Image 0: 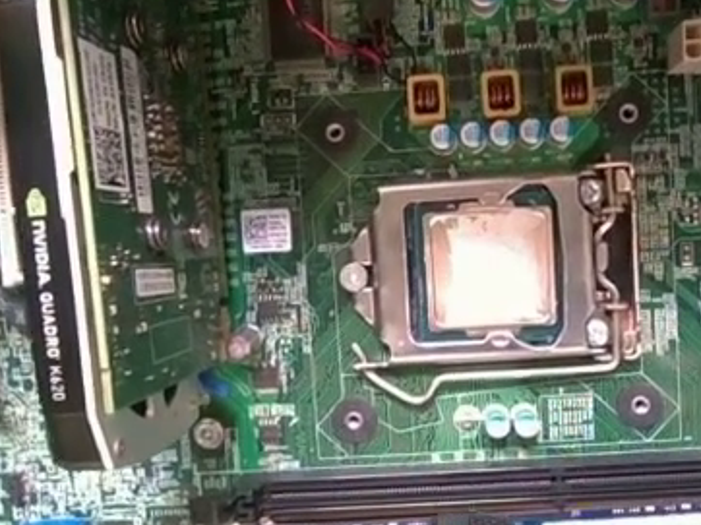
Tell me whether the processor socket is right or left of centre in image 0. right
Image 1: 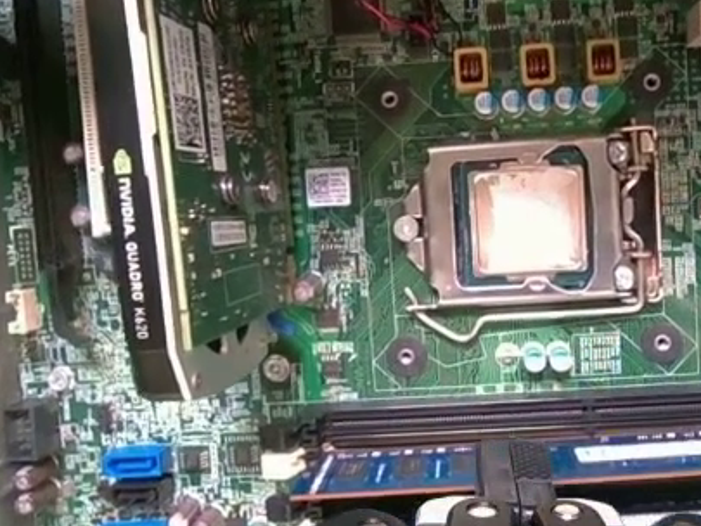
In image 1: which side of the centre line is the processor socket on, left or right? right
